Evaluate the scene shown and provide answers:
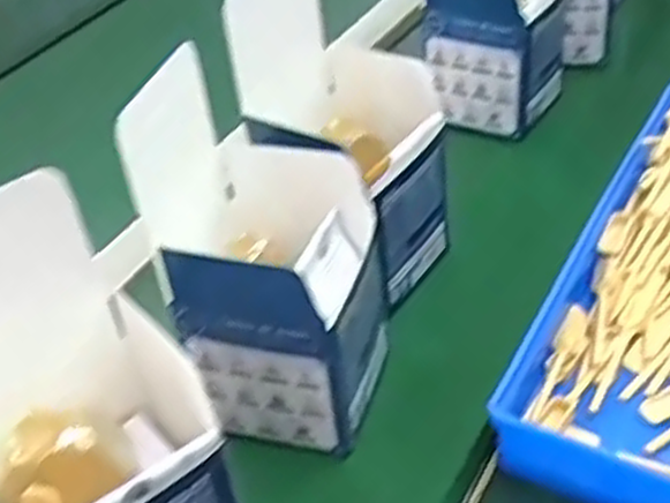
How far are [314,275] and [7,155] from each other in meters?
0.640

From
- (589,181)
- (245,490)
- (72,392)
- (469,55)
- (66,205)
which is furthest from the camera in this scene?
(589,181)

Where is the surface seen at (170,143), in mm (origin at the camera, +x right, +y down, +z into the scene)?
(-74, -48, 398)

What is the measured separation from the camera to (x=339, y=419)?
0.429 m

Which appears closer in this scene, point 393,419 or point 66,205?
point 66,205

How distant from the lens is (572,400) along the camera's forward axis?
1.414 ft

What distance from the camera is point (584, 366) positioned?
0.446 meters

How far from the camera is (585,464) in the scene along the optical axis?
377 mm

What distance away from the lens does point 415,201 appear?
49.9 cm

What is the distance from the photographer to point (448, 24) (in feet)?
2.015

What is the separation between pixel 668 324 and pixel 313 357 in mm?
190

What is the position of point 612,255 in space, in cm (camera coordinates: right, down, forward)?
(15.2, 0.2, 48.9)

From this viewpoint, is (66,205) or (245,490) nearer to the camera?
(66,205)

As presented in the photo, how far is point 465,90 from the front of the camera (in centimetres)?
63.8

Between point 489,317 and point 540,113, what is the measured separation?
197 millimetres

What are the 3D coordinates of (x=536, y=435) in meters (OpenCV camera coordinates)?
(0.087, 0.079, 0.384)

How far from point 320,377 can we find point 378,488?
3.07 inches

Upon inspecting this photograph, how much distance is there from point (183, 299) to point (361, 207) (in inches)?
3.94

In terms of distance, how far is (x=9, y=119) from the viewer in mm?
941

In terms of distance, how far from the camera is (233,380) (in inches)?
16.92

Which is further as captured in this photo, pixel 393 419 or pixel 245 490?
pixel 393 419

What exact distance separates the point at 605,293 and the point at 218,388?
21.0cm

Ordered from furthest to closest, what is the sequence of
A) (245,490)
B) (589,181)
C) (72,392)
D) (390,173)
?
(589,181), (390,173), (245,490), (72,392)
